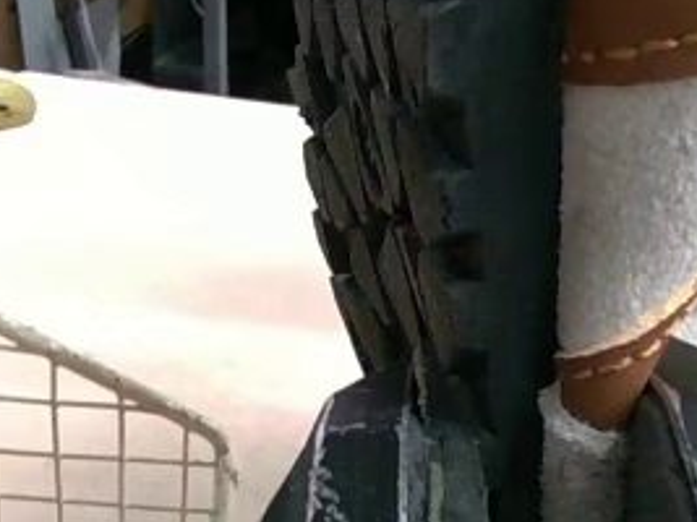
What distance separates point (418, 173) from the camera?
0.245ft

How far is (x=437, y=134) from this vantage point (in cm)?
7.1

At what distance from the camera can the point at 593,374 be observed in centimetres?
7.3

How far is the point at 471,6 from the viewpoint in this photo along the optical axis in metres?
0.07

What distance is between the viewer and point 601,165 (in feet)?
0.22

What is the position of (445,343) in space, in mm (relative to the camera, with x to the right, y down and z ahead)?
(8, 6, 78)

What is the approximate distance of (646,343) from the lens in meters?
0.07

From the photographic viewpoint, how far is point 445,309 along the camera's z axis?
0.08 m

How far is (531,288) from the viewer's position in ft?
0.24

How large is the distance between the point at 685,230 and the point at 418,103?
0.02 metres

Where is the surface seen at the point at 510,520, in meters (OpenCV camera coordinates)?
(0.013, 0.021, 0.083)

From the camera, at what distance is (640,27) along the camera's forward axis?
62 millimetres

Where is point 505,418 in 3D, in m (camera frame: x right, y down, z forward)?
(0.012, 0.012, 0.078)
